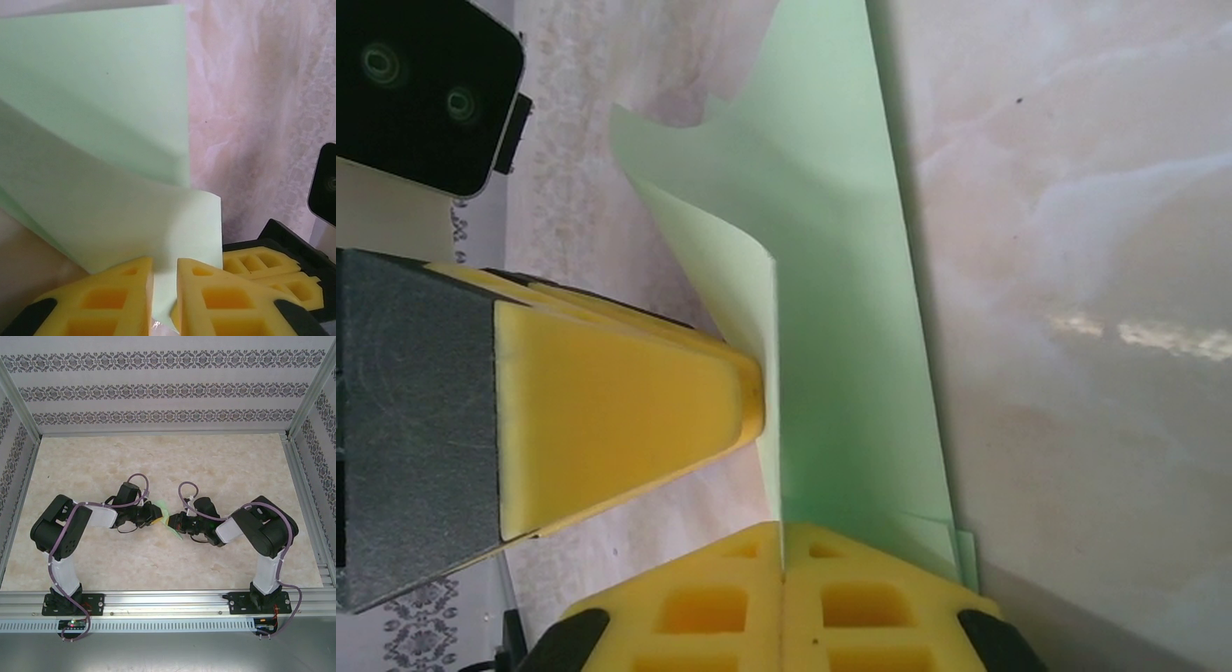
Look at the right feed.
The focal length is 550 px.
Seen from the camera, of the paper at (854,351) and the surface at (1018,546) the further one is the paper at (854,351).
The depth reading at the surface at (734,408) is 91 mm.
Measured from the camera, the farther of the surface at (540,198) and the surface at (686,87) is the surface at (540,198).
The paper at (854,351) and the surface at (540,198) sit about 336 mm from each other.
